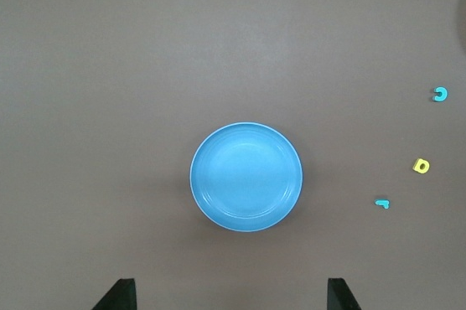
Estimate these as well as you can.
How far does the TCP still need to travel forward to reach the level of the blue plate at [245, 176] (mm)?
427 millimetres.
